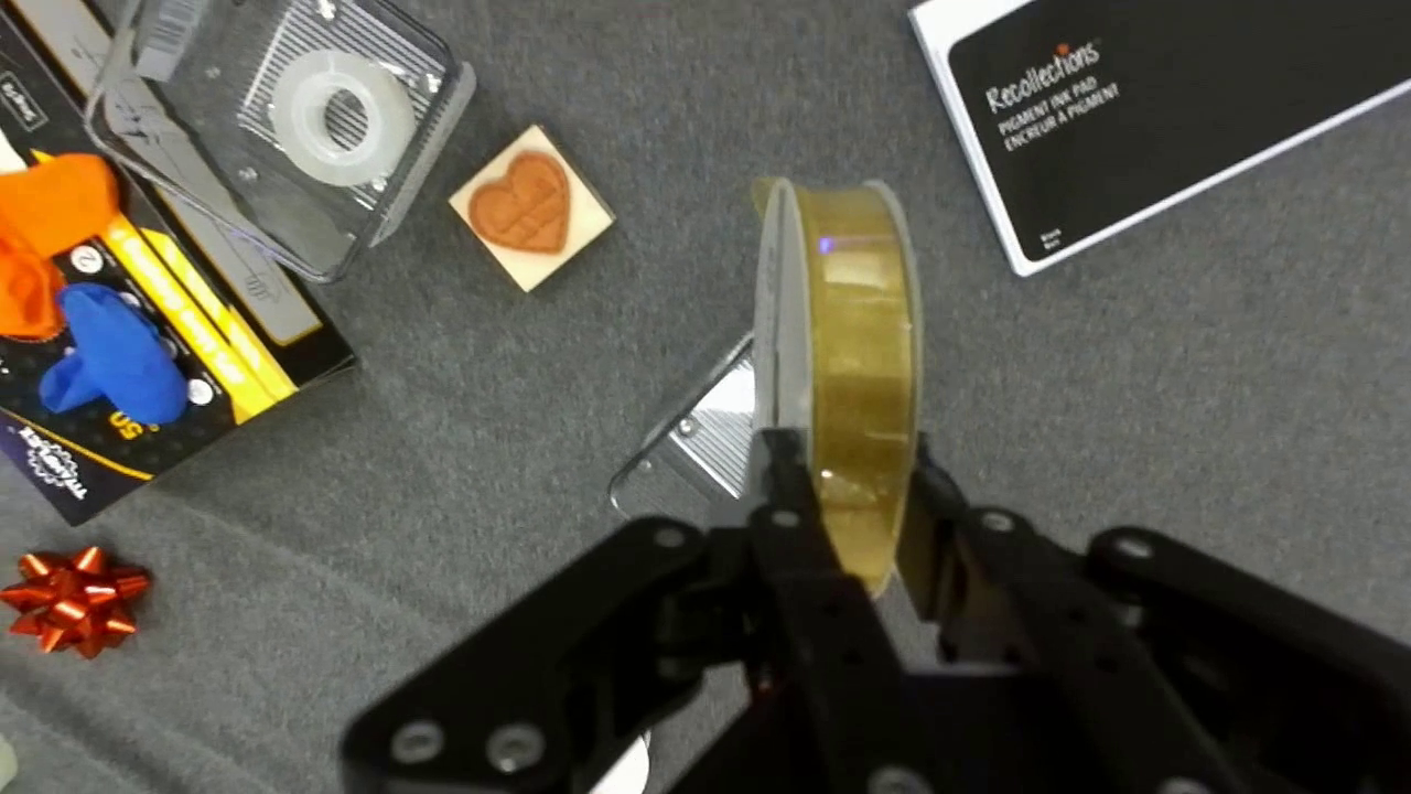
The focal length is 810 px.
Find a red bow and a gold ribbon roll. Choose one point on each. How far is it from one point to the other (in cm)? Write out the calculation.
Red bow: pixel (71, 599), depth: about 41.0 cm
Gold ribbon roll: pixel (835, 301), depth: about 15.5 cm
Offset across the image: about 36.6 cm
Depth offset = 41.0 - 15.5 = 25.5 cm
Distance = sqrt(offset across the image^2 + depth offset^2) = sqrt(36.6^2 + 25.5^2) = 44.6 cm
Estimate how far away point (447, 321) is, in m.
0.389
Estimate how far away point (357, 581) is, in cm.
43.6
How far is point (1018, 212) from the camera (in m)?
0.349
